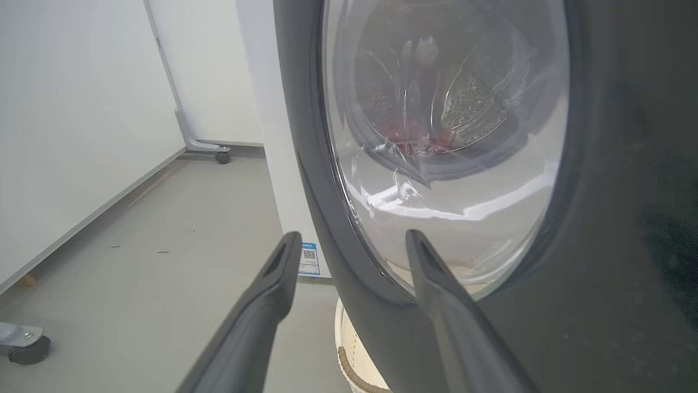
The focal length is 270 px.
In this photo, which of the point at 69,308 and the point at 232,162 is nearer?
the point at 69,308

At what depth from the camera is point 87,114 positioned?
0.672 metres

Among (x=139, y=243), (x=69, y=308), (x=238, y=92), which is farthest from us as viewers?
(x=238, y=92)

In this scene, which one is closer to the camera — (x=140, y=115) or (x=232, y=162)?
(x=140, y=115)

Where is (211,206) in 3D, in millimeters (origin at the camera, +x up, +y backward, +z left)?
(16, -848, 445)

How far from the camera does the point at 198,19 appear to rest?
0.784 metres

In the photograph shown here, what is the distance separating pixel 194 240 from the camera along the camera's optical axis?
719 millimetres

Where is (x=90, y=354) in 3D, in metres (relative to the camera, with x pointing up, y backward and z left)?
(-0.265, -0.463, 0.481)

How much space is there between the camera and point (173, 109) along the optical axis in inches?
38.10

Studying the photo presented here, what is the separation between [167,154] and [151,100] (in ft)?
0.646

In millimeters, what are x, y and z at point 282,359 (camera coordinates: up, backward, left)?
(-264, -466, 119)

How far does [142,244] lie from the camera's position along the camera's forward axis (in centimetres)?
70.5

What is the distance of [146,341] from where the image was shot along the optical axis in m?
0.489

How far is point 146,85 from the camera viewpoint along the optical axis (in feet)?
2.740

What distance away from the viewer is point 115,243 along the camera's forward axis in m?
0.706

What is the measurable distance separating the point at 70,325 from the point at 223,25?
86.7cm

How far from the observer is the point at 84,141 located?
676mm

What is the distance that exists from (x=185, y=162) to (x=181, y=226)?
1.464 feet

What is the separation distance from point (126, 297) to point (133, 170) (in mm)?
478

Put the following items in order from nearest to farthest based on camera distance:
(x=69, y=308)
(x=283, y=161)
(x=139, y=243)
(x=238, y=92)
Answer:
(x=283, y=161) < (x=69, y=308) < (x=139, y=243) < (x=238, y=92)

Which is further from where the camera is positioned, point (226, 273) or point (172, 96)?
point (172, 96)

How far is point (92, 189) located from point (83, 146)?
0.122 meters

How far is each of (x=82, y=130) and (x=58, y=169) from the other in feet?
0.387
